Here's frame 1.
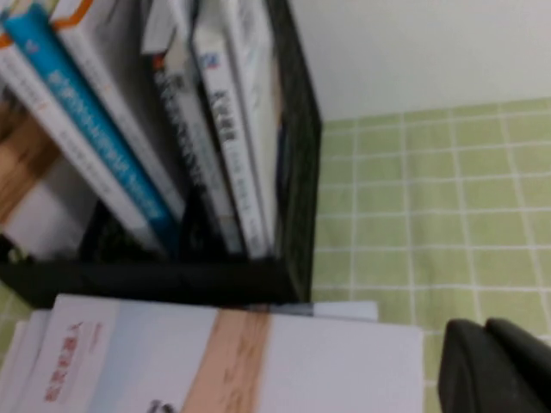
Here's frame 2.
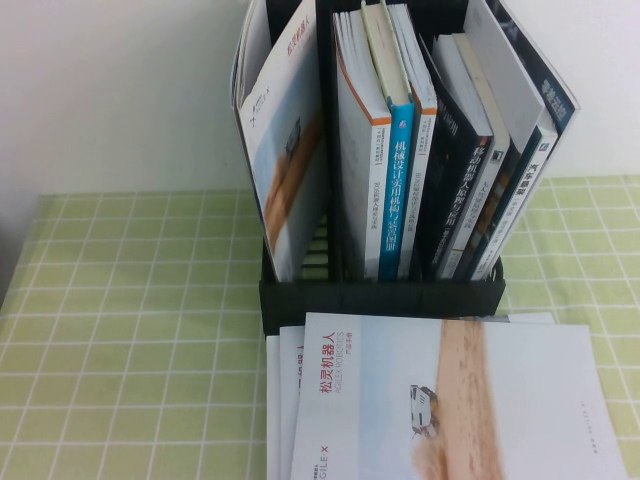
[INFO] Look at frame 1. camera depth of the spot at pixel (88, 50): 11.9 in
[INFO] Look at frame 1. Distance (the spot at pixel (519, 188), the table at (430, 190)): 3.0 in
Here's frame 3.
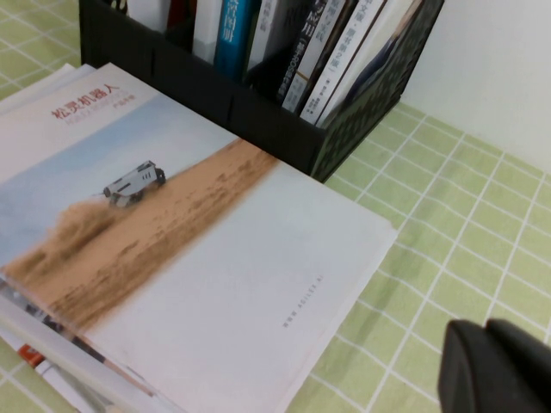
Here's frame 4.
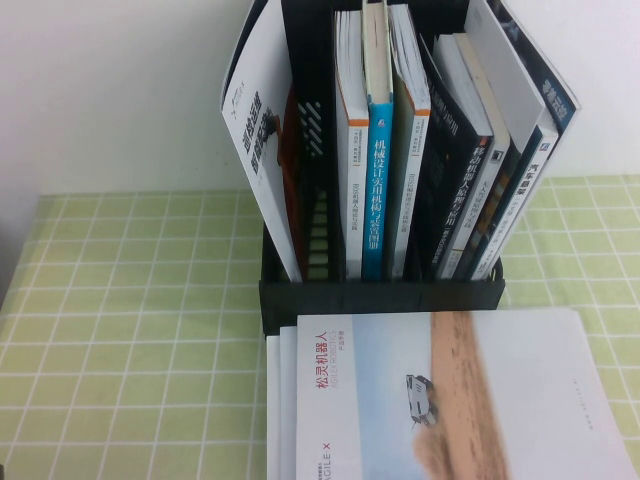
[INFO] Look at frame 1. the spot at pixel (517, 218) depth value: 17.8 in
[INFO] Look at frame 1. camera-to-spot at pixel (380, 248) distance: 18.4 in
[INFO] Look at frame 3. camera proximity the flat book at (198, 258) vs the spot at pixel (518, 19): the flat book at (198, 258)
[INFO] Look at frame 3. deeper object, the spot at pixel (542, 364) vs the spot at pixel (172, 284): the spot at pixel (172, 284)
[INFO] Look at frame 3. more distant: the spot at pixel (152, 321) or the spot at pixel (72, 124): the spot at pixel (72, 124)
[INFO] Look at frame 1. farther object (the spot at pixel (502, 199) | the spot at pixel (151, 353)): the spot at pixel (502, 199)
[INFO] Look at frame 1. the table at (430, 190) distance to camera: 19.5 in
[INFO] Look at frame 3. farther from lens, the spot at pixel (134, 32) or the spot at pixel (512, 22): the spot at pixel (512, 22)
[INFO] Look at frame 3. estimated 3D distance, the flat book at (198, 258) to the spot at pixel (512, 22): 16.0 in
